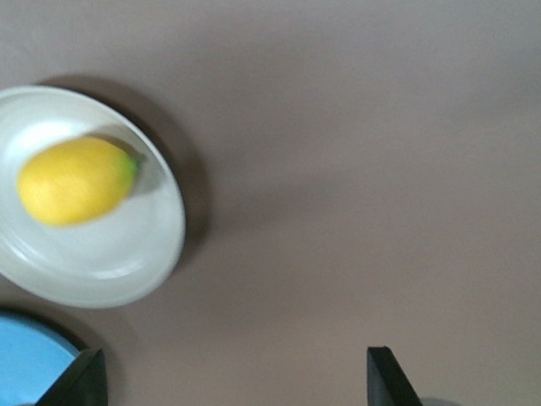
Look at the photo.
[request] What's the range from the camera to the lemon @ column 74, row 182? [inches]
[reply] 12.5 inches.
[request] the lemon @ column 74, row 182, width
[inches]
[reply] 2.3 inches.
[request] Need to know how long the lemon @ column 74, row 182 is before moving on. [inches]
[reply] 3.3 inches.
